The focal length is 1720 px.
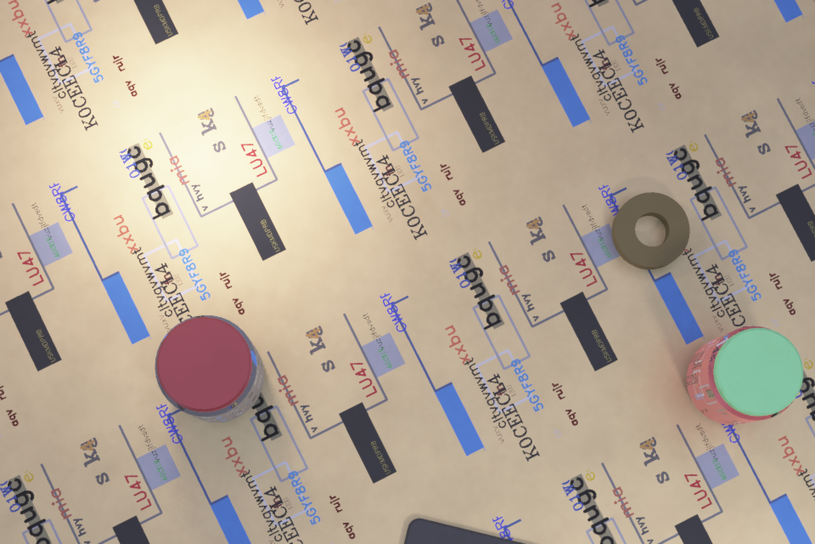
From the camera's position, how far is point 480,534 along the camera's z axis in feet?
5.148

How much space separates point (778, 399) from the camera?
1.475 m

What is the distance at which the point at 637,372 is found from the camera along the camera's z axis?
1600 millimetres

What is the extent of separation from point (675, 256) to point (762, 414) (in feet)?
0.627

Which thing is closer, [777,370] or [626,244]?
[777,370]

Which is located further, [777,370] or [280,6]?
[280,6]

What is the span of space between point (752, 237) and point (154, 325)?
56.4 cm

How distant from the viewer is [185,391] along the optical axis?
1.442m

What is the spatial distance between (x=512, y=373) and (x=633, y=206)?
19.1 centimetres

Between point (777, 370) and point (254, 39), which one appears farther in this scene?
point (254, 39)

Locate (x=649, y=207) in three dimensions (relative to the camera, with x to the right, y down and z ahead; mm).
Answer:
(225, -60, 1601)

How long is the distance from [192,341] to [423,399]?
250 millimetres

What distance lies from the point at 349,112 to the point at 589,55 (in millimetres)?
235

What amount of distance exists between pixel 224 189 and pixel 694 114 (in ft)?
1.476

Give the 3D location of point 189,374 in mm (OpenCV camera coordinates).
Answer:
(-182, 86, 1444)

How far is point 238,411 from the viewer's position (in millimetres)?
1526

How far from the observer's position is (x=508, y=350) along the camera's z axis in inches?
62.95

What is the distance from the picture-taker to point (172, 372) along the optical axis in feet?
4.735

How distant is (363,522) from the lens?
5.167 ft

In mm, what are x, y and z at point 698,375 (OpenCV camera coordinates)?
(260, 92, 1540)

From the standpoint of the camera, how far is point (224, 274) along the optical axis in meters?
1.600
